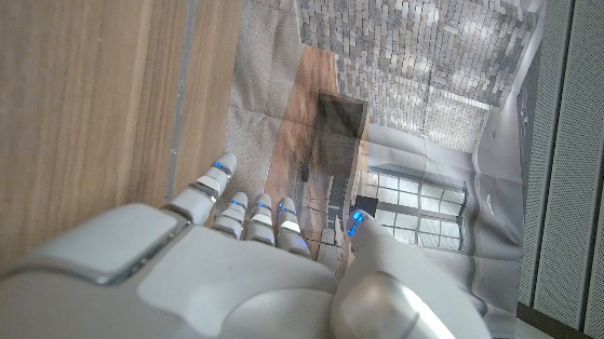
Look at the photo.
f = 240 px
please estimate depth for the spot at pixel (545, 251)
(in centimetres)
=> 119.0 centimetres
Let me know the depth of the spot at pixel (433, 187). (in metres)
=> 0.605 metres
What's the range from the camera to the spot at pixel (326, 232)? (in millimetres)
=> 530 millimetres
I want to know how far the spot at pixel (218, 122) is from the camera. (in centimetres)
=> 43.6 centimetres
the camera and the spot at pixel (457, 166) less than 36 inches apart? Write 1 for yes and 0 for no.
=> 1
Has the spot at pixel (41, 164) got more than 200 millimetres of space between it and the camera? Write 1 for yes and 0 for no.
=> 0
